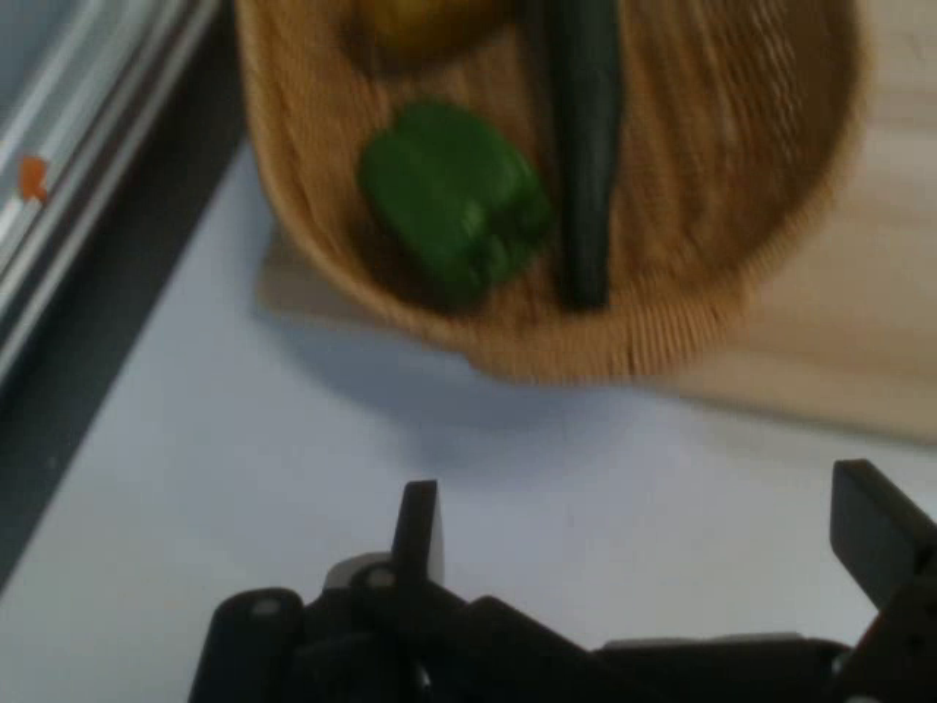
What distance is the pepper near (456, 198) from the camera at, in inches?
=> Its depth is about 14.7 inches.
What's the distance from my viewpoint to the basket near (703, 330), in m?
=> That's 0.346 meters.
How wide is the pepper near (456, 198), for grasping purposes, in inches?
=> 2.5 inches
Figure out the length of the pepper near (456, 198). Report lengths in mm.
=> 90 millimeters.
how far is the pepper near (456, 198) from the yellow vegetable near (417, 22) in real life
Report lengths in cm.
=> Just about 11.4 centimeters.
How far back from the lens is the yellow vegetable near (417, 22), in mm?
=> The depth is 432 millimeters.
